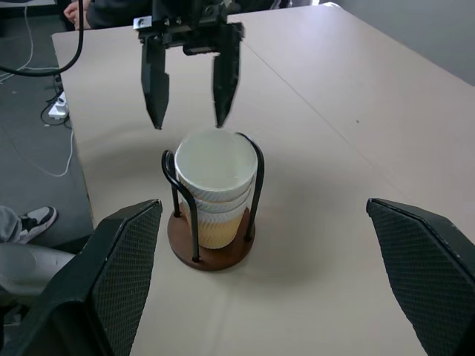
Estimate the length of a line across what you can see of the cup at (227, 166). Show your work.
True size: about 6.9 cm
Edge pixels: (175, 166), (257, 166)
Size in the image = 257 - 175 = 82 px
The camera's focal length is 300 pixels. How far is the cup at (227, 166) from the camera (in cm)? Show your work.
Depth = focal length * true size / size in the image = 300 * 6.9 / 82 = 25.2 cm
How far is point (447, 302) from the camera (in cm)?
6.5
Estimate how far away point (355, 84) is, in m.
0.600
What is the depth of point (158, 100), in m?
0.249
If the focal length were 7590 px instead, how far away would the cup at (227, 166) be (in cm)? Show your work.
Depth = focal length * true size / size in the image = 7590 * 6.9 / 82 = 638.7 cm
